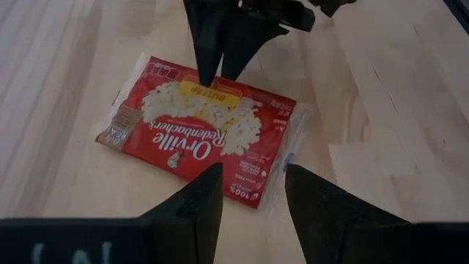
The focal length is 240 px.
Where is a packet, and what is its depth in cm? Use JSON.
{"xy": [201, 132], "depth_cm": 22.9}
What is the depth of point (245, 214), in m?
0.194
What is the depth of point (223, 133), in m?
0.227
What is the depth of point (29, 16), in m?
0.325
